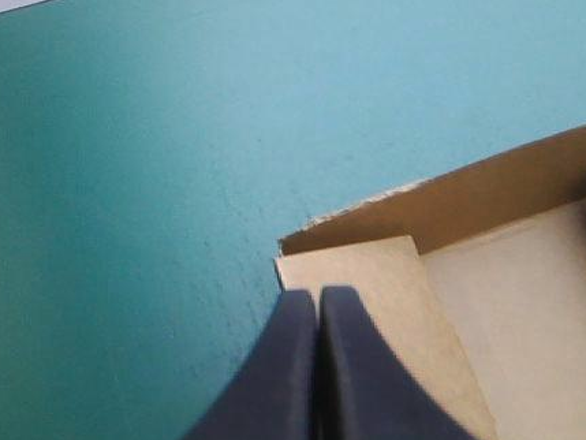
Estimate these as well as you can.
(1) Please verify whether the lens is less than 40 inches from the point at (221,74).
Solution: Yep.
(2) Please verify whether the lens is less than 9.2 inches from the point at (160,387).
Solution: Nope.
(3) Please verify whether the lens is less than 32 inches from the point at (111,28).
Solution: Yep.
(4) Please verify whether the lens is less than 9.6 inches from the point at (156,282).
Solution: Nope.
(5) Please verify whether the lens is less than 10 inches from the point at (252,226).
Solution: Nope.
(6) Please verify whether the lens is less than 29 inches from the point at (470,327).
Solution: Yep.
